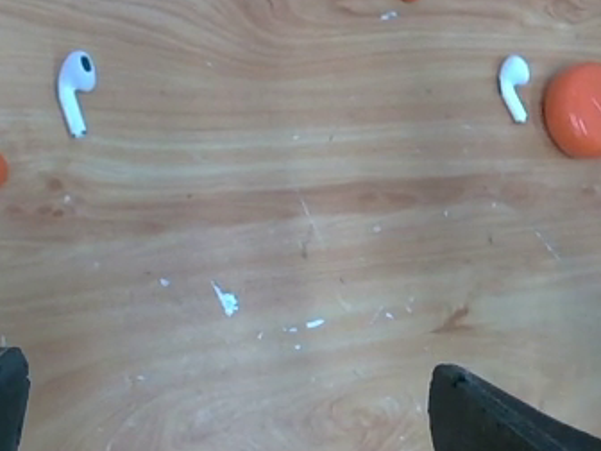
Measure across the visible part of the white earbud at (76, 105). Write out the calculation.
Actual size: about 3.3 cm
Endpoints: (76, 51), (76, 136)
Size in pixels = 136 - 51 = 85 px
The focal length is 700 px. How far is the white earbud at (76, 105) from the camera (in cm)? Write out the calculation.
Depth = focal length * actual size / size in pixels = 700 * 3.3 / 85 = 27.2 cm
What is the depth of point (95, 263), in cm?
28.0
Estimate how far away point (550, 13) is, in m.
0.367
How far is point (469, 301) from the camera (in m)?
0.338
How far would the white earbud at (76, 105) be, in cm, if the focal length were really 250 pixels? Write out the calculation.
Depth = focal length * actual size / size in pixels = 250 * 3.3 / 85 = 9.7 cm
